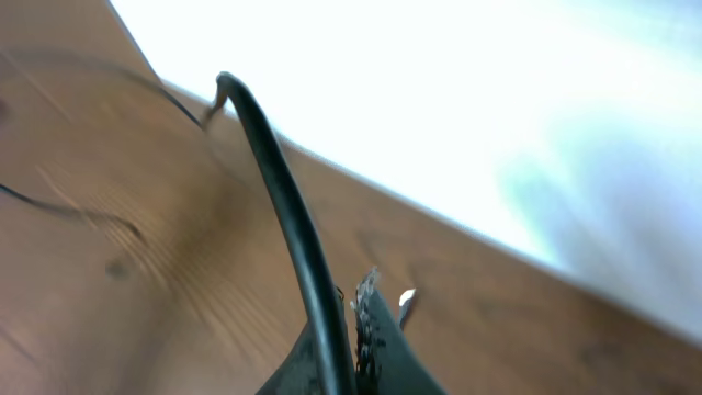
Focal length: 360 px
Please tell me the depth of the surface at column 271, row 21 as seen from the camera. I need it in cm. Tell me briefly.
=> Roughly 49.9 centimetres from the viewpoint.
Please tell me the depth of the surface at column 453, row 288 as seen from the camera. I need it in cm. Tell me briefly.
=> Roughly 52.3 centimetres from the viewpoint.
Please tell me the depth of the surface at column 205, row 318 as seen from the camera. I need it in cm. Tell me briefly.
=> Roughly 53.8 centimetres from the viewpoint.
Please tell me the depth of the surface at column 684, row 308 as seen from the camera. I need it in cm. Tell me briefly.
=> Roughly 42.8 centimetres from the viewpoint.
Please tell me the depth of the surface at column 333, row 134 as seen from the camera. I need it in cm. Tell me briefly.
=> Roughly 61.1 centimetres from the viewpoint.
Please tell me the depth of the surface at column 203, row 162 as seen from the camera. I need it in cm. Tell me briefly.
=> Roughly 72.6 centimetres from the viewpoint.
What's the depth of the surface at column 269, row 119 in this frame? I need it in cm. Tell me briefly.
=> About 71.2 centimetres.
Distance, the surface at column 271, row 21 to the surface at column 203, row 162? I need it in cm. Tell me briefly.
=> Just about 34.4 centimetres.
